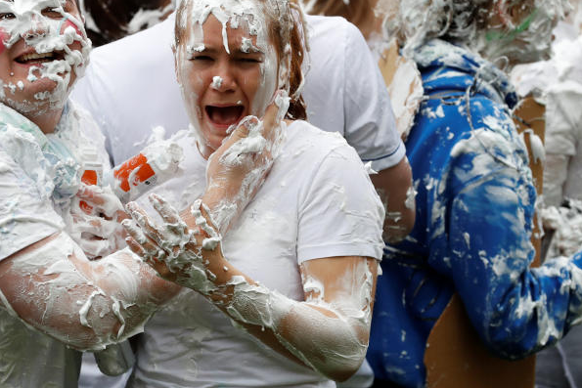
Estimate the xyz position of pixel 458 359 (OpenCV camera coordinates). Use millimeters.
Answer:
(493, 487, 5980)

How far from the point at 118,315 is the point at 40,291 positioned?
6.7 inches

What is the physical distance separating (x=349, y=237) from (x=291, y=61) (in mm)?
711

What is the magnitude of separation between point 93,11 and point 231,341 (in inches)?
133

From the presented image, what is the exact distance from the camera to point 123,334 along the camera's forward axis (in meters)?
4.23

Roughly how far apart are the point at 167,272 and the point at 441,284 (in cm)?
216

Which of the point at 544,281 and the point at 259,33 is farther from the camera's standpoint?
the point at 544,281

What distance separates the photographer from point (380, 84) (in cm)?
575

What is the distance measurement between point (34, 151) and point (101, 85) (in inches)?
54.9

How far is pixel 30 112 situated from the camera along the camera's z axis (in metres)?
4.56

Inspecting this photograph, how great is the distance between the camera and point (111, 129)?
5.68 metres

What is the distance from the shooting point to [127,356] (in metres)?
4.71

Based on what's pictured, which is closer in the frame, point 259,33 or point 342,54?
point 259,33

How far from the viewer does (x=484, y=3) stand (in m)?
6.23

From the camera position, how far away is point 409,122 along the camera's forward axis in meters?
6.13

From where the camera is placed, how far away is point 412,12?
6.39m

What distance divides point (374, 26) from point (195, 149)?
10.5 feet

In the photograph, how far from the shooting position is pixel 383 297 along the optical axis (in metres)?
6.05

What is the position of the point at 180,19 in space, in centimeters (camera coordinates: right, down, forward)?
(-26, -41, 473)

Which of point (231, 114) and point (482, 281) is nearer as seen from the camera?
point (231, 114)

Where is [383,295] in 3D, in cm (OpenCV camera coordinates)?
(28, 30, 605)
